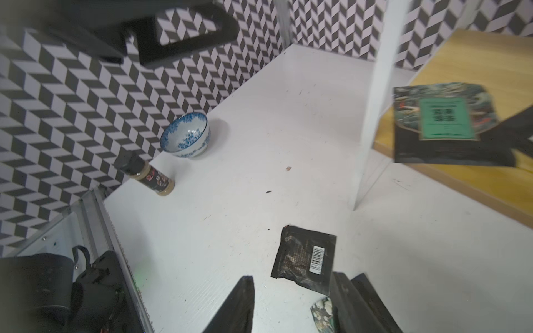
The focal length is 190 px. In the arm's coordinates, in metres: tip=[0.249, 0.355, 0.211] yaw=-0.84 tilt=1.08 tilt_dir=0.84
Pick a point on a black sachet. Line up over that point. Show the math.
Black sachet: pixel (305, 257)
Going straight down, the gripper lands at: (311, 301)
Offset right in the picture ≈ -0.003 m
Offset up in the picture ≈ 0.052 m
Picture right, in the arm's axes = (cos(yaw), sin(yaw)) = (cos(-0.84), sin(-0.84)) = (0.667, -0.745)
Picture up, in the arm's axes = (-sin(yaw), cos(yaw)) = (0.745, 0.667)
Move = offset right × picture right + offset up × picture up = -0.003 × (0.667, -0.745) + 0.052 × (0.745, 0.667) = (0.037, 0.037) m
New position = tip + move = (0.249, 0.355) + (0.037, 0.037) = (0.286, 0.392) m
Distance to move = √(0.037² + 0.037²) = 0.052 m
Lined up already (within 0.02 m)? 0.052 ≥ 0.02, so no
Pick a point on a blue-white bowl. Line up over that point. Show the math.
Blue-white bowl: pixel (187, 135)
Going straight down, the gripper lands at: (311, 301)
Offset right in the picture ≈ -0.263 m
Offset up in the picture ≈ 0.311 m
Picture right, in the arm's axes = (cos(yaw), sin(yaw)) = (cos(-0.84), sin(-0.84)) = (0.667, -0.745)
Picture up, in the arm's axes = (-sin(yaw), cos(yaw)) = (0.745, 0.667)
Move = offset right × picture right + offset up × picture up = -0.263 × (0.667, -0.745) + 0.311 × (0.745, 0.667) = (0.056, 0.403) m
New position = tip + move = (0.249, 0.355) + (0.056, 0.403) = (0.305, 0.758) m
Distance to move = √(0.056² + 0.403²) = 0.407 m
Lined up already (within 0.02 m)? 0.407 ≥ 0.02, so no
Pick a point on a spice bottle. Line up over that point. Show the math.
Spice bottle: pixel (150, 178)
Going straight down, the gripper lands at: (311, 301)
Offset right in the picture ≈ -0.286 m
Offset up in the picture ≈ 0.183 m
Picture right, in the arm's axes = (cos(yaw), sin(yaw)) = (cos(-0.84), sin(-0.84)) = (0.667, -0.745)
Picture up, in the arm's axes = (-sin(yaw), cos(yaw)) = (0.745, 0.667)
Move = offset right × picture right + offset up × picture up = -0.286 × (0.667, -0.745) + 0.183 × (0.745, 0.667) = (-0.054, 0.335) m
New position = tip + move = (0.249, 0.355) + (-0.054, 0.335) = (0.195, 0.690) m
Distance to move = √((-0.054)² + 0.335²) = 0.339 m
Lined up already (within 0.02 m)? 0.339 ≥ 0.02, so no
